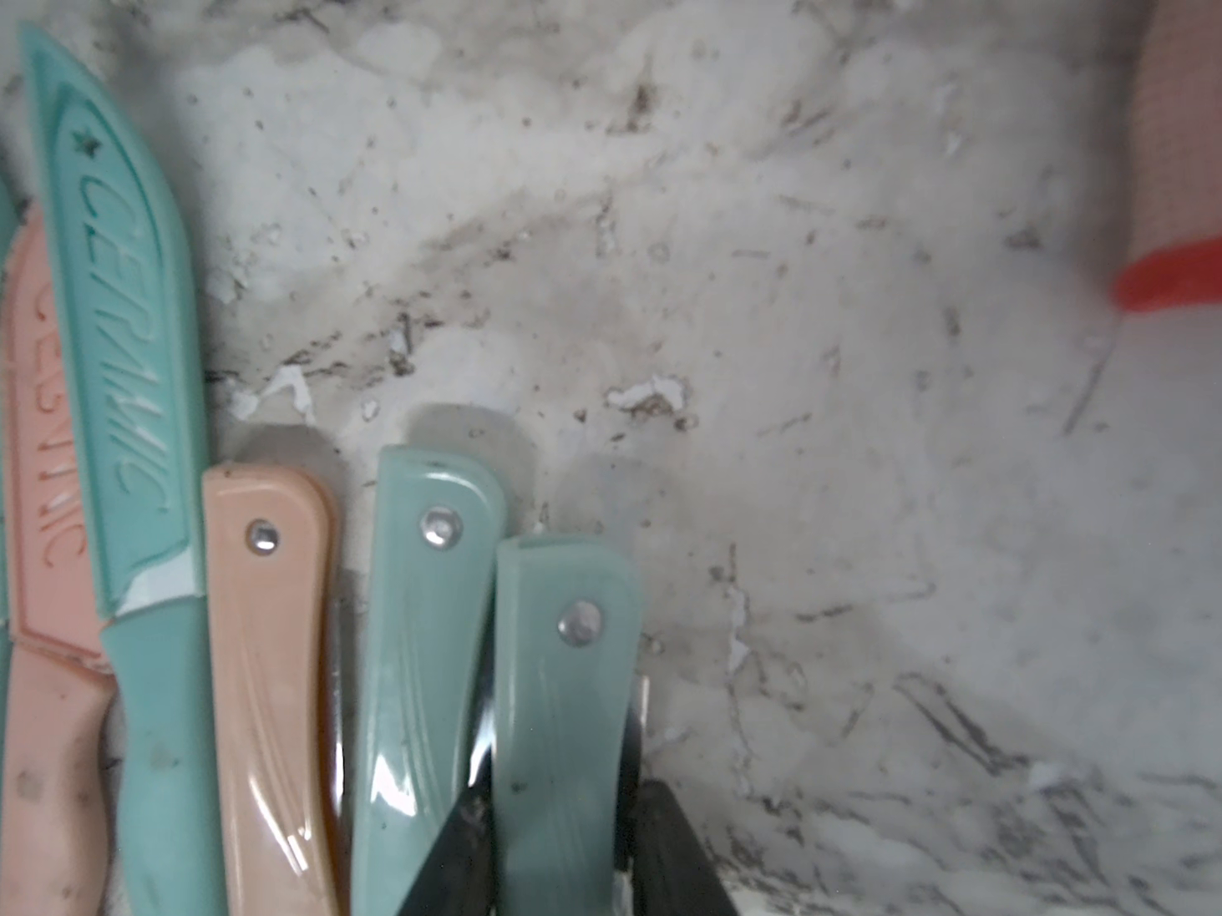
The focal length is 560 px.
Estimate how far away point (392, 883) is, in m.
0.10
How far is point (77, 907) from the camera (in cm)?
11.4
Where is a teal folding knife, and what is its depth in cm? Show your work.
Pixel: (119, 241)
Endpoints: (86, 516), (201, 504)
Span in pixels = √((201 − 86)² + (516 − 504)²) = 116 px
Real span ≈ 1.9 cm
Depth = focal length × real span / span in pixels = 560 × 1.9 / 116 = 9.2 cm
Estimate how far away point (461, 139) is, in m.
0.09
